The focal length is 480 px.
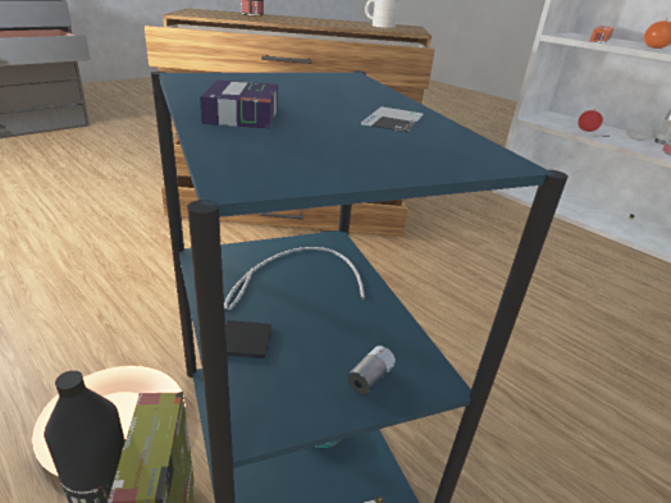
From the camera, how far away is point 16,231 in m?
1.420

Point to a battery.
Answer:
(370,370)

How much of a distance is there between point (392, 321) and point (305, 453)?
31.8 cm

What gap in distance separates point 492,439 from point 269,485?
1.414 ft

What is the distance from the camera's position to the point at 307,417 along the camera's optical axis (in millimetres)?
546

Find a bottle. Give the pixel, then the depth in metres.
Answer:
(86, 457), 0.571 metres

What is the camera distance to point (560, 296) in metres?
1.356

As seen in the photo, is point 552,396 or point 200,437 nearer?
point 200,437

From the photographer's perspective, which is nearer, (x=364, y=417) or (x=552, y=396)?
(x=364, y=417)

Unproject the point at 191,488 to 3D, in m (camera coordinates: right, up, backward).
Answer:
(-0.229, -0.376, -0.743)

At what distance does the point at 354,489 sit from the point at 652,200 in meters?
1.601

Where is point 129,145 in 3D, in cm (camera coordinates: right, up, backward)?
(-92.0, 47.6, -211.5)

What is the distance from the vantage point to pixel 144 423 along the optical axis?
0.615m

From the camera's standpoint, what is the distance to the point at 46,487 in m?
0.755

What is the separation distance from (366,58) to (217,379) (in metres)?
1.118

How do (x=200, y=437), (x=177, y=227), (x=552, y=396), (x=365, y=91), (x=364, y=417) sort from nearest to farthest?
1. (x=364, y=417)
2. (x=365, y=91)
3. (x=177, y=227)
4. (x=200, y=437)
5. (x=552, y=396)

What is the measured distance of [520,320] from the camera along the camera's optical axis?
4.082 ft

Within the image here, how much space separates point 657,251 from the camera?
159.7 cm

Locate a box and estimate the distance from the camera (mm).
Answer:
(154, 484), 544 mm

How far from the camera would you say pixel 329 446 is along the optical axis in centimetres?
84.8
